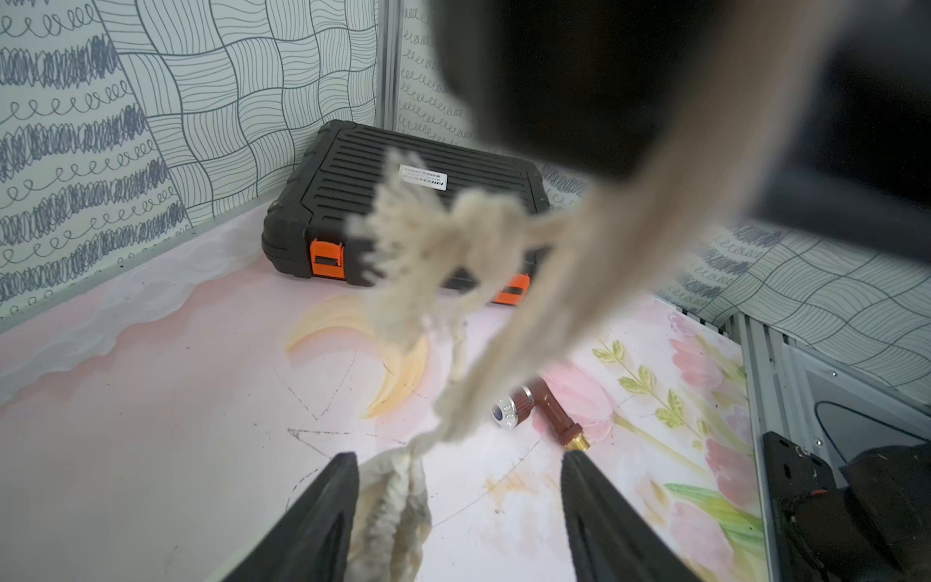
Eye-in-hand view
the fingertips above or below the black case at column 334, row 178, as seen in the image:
Below.
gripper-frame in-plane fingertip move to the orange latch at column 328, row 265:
Left: 15.4 cm, then down: 6.8 cm.
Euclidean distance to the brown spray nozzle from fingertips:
24.1 cm.
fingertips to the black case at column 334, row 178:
Left: 16.2 cm, then up: 1.0 cm, then forward: 37.5 cm.
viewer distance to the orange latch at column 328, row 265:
38.4 cm.
